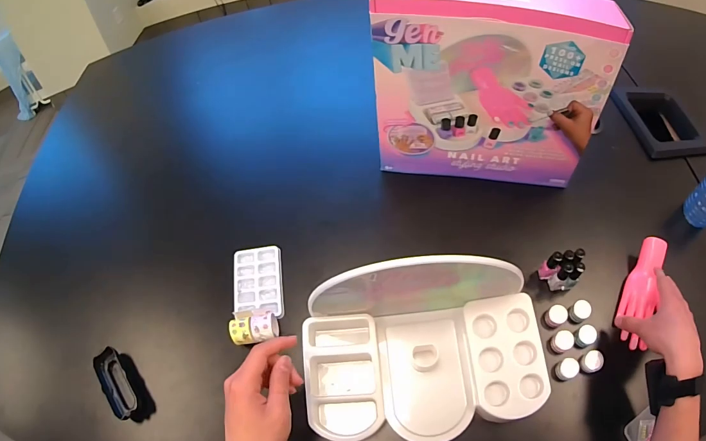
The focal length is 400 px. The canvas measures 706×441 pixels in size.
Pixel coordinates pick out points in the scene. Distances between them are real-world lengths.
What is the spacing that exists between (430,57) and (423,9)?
6.5 cm

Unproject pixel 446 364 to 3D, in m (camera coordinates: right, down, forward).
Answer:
(0.107, 0.171, 0.437)

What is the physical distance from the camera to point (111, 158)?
2.167 m

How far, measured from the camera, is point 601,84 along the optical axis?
1.313 ft

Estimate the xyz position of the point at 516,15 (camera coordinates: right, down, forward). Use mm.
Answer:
(173, -223, 358)

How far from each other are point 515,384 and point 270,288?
1.141 ft

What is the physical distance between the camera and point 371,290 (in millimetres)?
495

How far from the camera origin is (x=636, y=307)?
44.8 centimetres

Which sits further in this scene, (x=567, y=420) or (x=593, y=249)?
(x=593, y=249)

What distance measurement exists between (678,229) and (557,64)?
0.409 metres

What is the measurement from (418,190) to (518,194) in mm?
169

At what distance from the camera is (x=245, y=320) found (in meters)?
0.493

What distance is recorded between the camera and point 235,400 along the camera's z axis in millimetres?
341

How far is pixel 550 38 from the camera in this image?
368mm

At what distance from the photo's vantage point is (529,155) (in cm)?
53.8

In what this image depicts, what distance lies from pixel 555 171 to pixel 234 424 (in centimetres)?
55.4

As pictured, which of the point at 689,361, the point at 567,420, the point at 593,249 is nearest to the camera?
the point at 689,361

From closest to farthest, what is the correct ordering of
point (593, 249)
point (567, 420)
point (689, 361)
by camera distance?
point (689, 361) < point (567, 420) < point (593, 249)

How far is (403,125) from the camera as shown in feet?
1.773

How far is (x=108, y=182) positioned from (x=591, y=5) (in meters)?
2.604

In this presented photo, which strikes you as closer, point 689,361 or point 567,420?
point 689,361

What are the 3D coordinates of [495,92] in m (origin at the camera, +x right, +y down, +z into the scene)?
(0.178, -0.162, 0.457)
